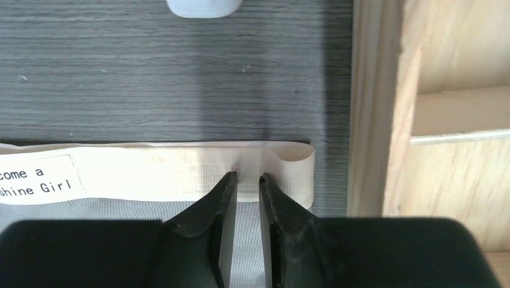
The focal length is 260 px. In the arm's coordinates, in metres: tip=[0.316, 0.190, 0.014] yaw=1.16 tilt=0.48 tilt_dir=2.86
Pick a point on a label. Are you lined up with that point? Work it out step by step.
Label: at (39, 181)
Where the gripper would land: (246, 177)
Offset right in the image ≈ -0.125 m
Offset up in the image ≈ -0.004 m
Image right, in the arm's axes = (cos(yaw), sin(yaw)) = (cos(1.16), sin(1.16)) = (0.399, 0.917)
Image up, in the arm's axes = (-sin(yaw), cos(yaw)) = (-0.917, 0.399)
Move = offset right × image right + offset up × image up = -0.125 × (0.399, 0.917) + (-0.004) × (-0.917, 0.399) = (-0.046, -0.116) m
Target = tip + move = (0.316, 0.190) + (-0.046, -0.116) = (0.270, 0.074) m
Distance to move = √((-0.046)² + (-0.116)²) = 0.125 m
Lined up (within 0.02 m)? 0.125 ≥ 0.02, so no
